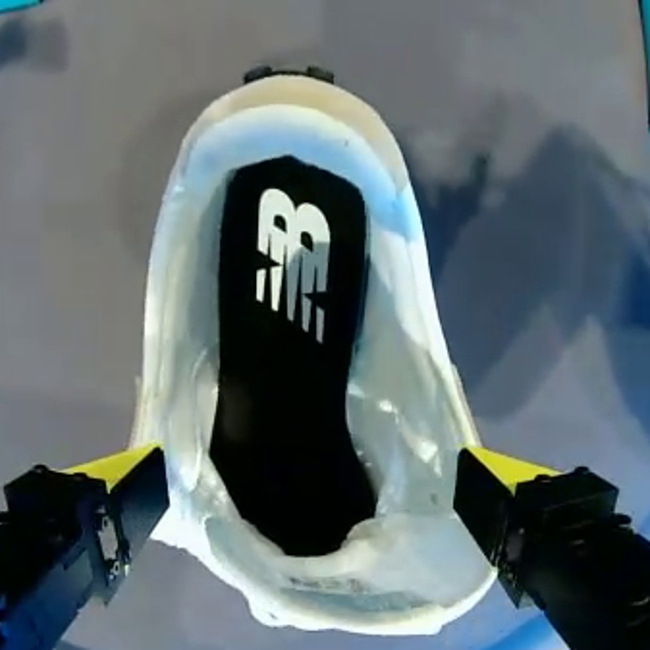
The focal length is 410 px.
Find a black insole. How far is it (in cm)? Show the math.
Pixel: (294, 253)
Edge pixels: (219, 358), (351, 354)
Span in pixels = sqrt((351 - 219)^2 + (358 - 354)^2) = 132 px
Physical span: about 5.4 cm
Distance = focal length * physical span / span in pixels = 410 * 5.4 / 132 = 16.8 cm
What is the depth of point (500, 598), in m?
0.286
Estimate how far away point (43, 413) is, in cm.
20.5
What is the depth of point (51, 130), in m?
0.170
